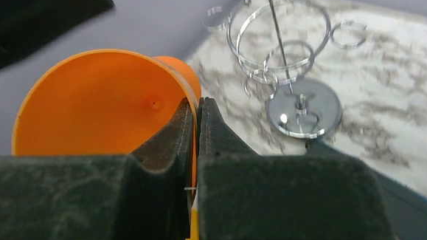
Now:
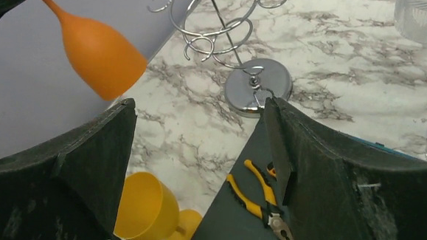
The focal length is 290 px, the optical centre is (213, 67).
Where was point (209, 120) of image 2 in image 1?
[249, 139]
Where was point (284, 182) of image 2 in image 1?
on the gripper
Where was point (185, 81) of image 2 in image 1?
[223, 90]
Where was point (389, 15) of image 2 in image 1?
out of view
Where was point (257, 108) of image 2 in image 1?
[302, 135]
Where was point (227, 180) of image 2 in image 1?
hidden
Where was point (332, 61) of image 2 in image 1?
[389, 93]
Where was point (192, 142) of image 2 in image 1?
hidden
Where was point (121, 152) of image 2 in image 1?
on the gripper
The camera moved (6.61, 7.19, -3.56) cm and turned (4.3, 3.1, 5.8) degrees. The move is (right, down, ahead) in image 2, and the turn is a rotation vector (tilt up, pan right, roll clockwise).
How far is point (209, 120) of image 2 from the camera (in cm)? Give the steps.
Match in image 1: (249, 139)
Lens distortion: small
Without the rotation = (249, 139) rotated by (-4.3, -3.1, -5.8) degrees = (242, 159)
Shift in y = 159 − 120 = 39 px
Pixels from centre = 159 − 67 = 92 px
Depth = (focal length × move down − pixels from centre × move ahead) / shift = (290 × 7.19 − 92 × (-3.56)) / 39 = (2085.1 − (-327.52)) / 39 = 2412.62 / 39 = 61.9 cm
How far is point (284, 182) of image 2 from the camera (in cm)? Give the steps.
Match in image 1: it moves with the camera, so can't triangulate
Depth by eye ≈ 12.0 cm
